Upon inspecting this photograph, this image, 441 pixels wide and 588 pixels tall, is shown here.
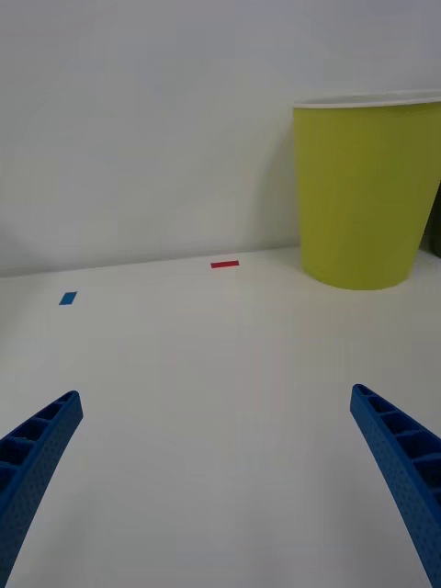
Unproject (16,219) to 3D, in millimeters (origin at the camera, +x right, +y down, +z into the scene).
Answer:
(-331, -125, 585)

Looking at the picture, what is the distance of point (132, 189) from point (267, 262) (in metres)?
0.245

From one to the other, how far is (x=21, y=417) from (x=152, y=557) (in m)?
0.187

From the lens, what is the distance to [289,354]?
0.388 metres

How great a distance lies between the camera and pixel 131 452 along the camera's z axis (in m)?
0.298

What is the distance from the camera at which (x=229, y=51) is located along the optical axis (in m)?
0.491

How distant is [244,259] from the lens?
60.0 cm

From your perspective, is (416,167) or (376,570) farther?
(416,167)

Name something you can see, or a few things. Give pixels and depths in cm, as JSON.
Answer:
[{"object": "light green bin", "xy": [363, 193], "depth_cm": 41.9}]

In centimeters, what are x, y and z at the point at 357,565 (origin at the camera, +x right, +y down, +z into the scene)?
(8.4, 16.4, 21.8)

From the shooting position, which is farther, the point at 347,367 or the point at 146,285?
the point at 146,285

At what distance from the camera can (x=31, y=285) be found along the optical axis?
0.583 meters

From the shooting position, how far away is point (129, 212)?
58.9 centimetres

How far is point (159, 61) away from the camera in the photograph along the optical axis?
0.491m

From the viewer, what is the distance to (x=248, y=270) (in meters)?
0.566

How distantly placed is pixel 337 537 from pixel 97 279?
48.0 centimetres

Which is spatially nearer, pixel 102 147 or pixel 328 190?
pixel 328 190

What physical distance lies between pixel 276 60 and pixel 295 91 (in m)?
0.049
